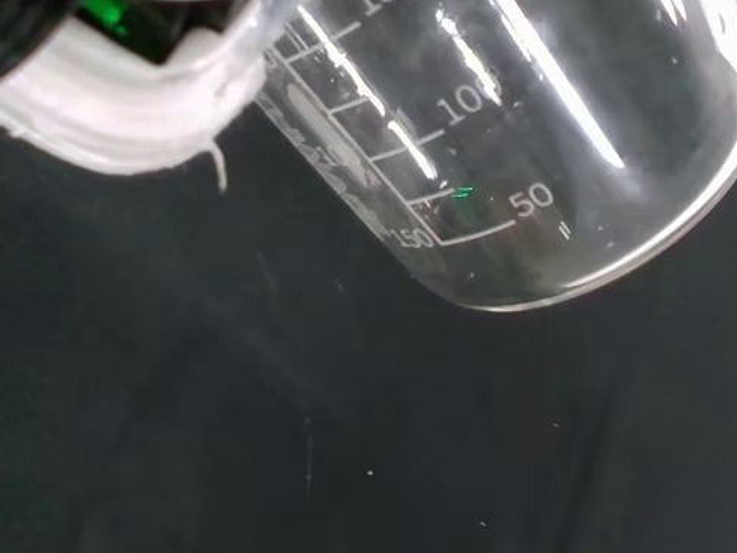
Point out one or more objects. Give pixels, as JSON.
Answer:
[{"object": "clear handheld beaker", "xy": [531, 113]}]

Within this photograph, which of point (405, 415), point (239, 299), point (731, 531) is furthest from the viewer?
point (731, 531)

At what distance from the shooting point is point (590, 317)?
464 mm

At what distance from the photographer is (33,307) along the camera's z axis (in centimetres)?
26.5

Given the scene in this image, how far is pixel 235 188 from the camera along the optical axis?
12.32 inches

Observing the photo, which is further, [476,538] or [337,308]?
[476,538]

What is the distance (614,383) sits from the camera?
47.8 centimetres

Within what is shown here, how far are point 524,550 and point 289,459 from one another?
15.0 centimetres

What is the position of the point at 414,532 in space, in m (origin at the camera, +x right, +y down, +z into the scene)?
(0.018, 0.103, 0.375)

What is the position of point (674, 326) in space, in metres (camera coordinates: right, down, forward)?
(0.171, 0.028, 0.521)

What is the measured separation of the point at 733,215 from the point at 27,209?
446mm

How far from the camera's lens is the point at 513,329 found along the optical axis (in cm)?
42.0

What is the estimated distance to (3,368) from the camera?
0.259m

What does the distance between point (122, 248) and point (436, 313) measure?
0.147 m

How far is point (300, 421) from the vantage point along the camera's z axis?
1.095 ft

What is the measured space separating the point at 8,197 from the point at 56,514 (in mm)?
93

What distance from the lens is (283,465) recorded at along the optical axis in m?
0.328

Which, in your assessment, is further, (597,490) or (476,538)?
(597,490)
